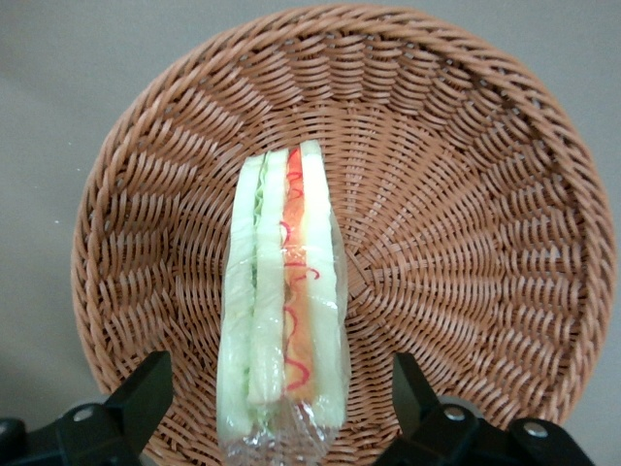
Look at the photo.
Comparing the reddish-brown wicker basket at (456, 194) with the sandwich at (283, 291), the object at greater depth is the reddish-brown wicker basket.
Comparing point (318, 183) with point (553, 66), the object at greater depth is point (553, 66).
Comparing point (320, 438) with point (375, 291), the object at greater depth is point (375, 291).
Seen from the camera, point (264, 55) lies at a depth of 194 mm.
Seen from the camera, point (226, 108) lies at a depth of 215 mm.
distance from the reddish-brown wicker basket at (456, 194) to the sandwich at (283, 291) is roughly 139 mm
The straight-line distance between point (375, 291) and point (226, 108) is 145 mm.
